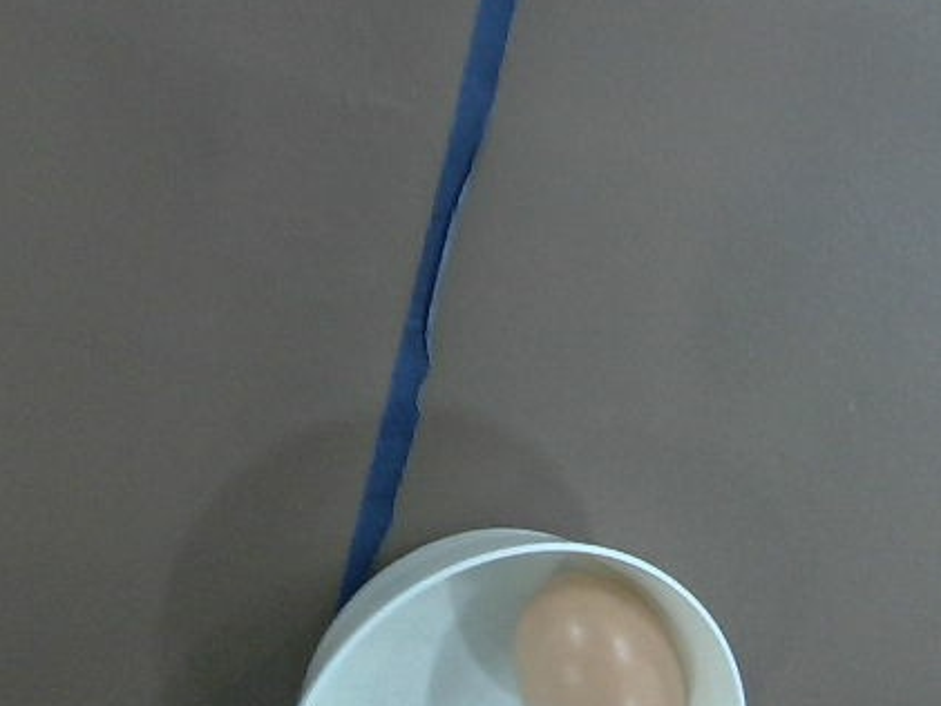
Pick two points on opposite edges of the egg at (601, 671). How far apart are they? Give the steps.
True size ≈ 4.3 cm
Edges: (522, 698), (674, 647)
Size in the image = √((674 − 522)² + (698 − 647)²) = 160 px
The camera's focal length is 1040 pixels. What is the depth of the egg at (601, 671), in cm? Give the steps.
Depth = focal length × true size / size in the image = 1040 × 4.3 / 160 = 27.9 cm
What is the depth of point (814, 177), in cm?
31.1
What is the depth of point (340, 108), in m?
0.267
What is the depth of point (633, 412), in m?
0.302
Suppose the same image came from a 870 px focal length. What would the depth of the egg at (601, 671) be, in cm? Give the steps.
Depth = focal length × true size / size in the image = 870 × 4.3 / 160 = 23.4 cm
